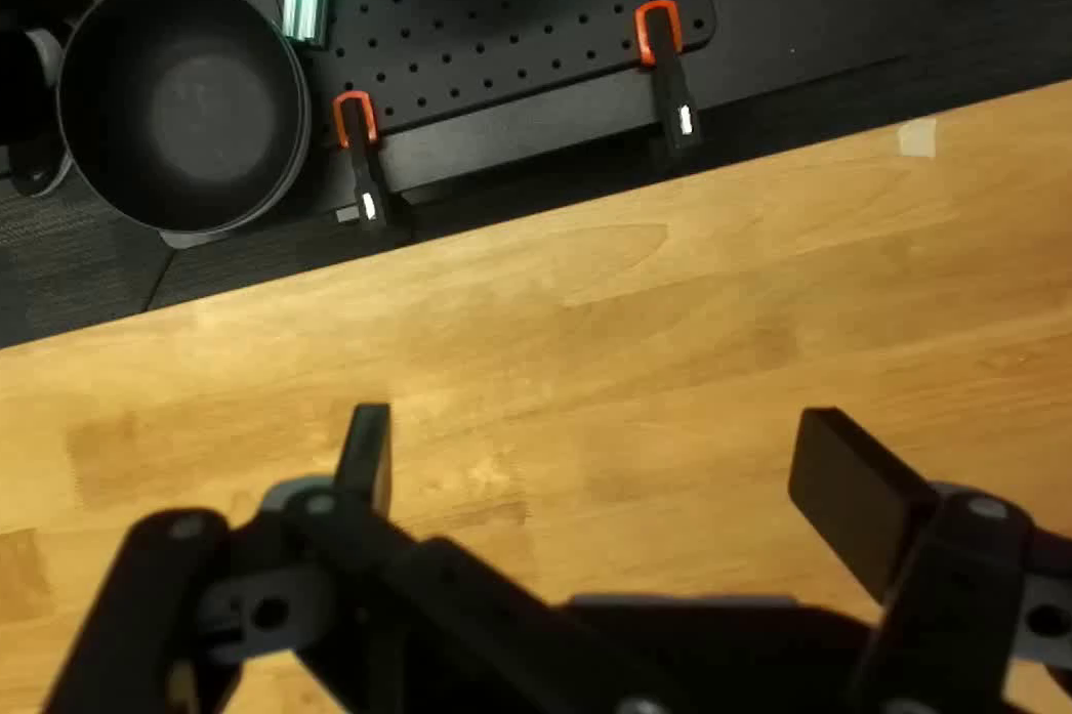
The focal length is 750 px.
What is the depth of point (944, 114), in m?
0.502
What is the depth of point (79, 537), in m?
0.629
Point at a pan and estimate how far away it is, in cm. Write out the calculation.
Position in the image: (199, 109)
Edge pixels: (97, 193), (270, 20)
Apparent size = √((270 - 97)² + (193 - 20)²) = 245 px
Actual size ≈ 17.7 cm
Distance = focal length · actual size / apparent size = 750 · 17.7 / 245 = 54.2 cm
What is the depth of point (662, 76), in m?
0.526
